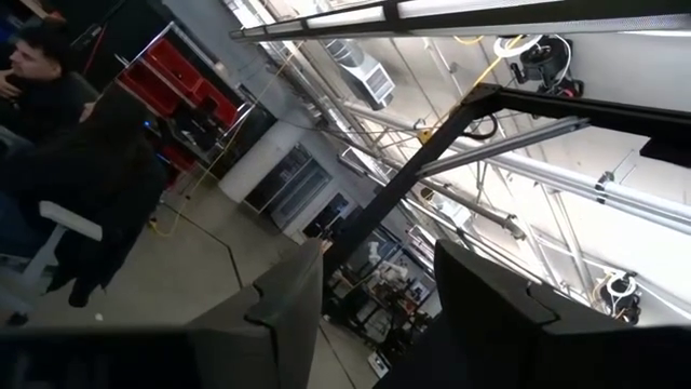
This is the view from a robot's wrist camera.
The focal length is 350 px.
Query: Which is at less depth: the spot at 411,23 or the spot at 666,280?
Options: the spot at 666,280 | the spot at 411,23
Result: the spot at 411,23
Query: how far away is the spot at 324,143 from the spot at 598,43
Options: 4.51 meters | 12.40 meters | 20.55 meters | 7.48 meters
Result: 4.51 meters
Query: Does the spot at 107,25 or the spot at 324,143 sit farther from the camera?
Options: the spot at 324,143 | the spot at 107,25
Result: the spot at 324,143
